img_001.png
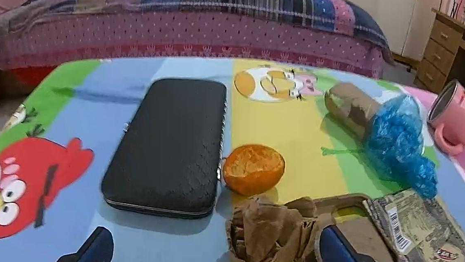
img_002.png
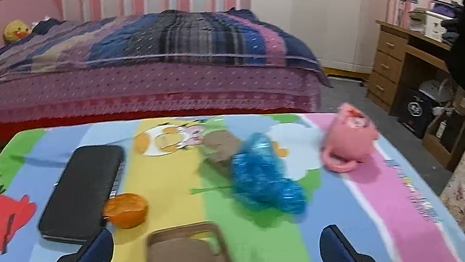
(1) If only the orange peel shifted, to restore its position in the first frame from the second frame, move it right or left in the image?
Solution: right
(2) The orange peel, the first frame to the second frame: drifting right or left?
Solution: left
